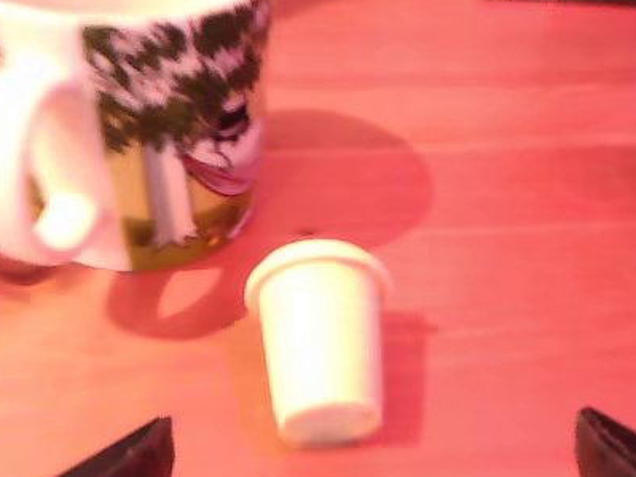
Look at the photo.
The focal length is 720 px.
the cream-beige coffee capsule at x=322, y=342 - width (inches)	1.1
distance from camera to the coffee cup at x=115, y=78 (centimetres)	16.1
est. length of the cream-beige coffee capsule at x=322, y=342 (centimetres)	4.9
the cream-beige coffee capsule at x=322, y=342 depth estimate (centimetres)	16.0
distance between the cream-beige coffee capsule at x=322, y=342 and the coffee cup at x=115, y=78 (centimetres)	7.5
